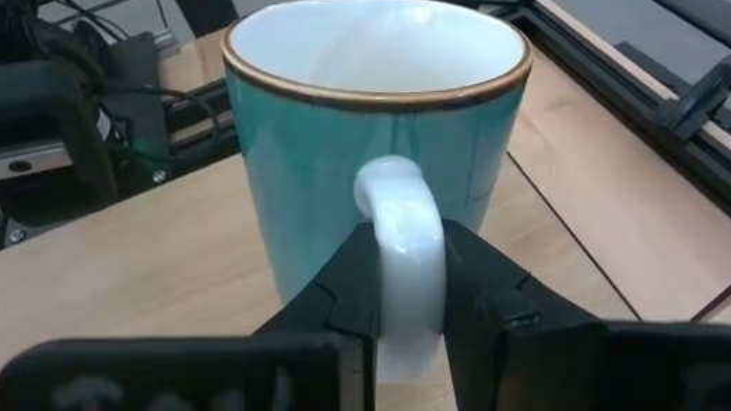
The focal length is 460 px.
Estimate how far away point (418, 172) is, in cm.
10.7
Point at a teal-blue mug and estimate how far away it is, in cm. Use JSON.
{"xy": [376, 80], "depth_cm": 15.6}
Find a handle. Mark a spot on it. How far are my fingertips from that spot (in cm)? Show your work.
Where the fingertips would meet: pixel (398, 239), depth ~ 10.9 cm
Handle: pixel (392, 195), depth ~ 9.8 cm
Ahead = object depth - fingertip depth = 9.8 - 10.9 = -1.1 cm
Right of the fingertips ~ -0.3 cm
Down from the fingertips ~ -1.1 cm
Total distance = sqrt(ahead**2 + right**2 + down**2) = sqrt((-1.1)**2 + (-0.3)**2 + (-1.1)**2) = 1.6 cm
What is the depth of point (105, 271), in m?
0.254
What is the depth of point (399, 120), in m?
0.103
